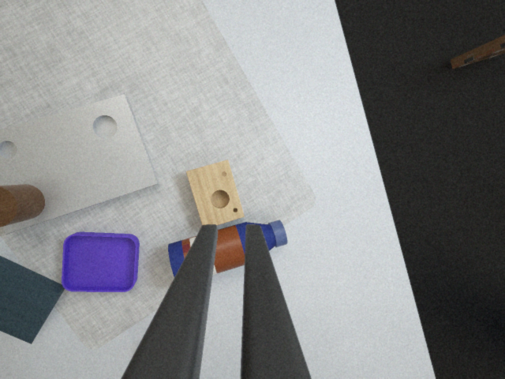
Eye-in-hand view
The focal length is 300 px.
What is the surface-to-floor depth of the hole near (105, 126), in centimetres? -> 0.8 centimeters
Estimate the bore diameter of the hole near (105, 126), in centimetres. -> 2.5 centimeters
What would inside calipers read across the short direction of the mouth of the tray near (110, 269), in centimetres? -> 6.0 centimeters
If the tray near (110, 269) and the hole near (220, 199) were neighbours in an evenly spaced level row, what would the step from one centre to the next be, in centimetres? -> 14.8 centimeters
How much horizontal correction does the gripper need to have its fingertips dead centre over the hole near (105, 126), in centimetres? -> 13.6 centimeters
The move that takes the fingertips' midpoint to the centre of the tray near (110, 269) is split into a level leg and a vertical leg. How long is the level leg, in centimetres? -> 14.4 centimeters
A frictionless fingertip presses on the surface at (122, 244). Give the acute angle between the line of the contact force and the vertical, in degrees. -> 0°
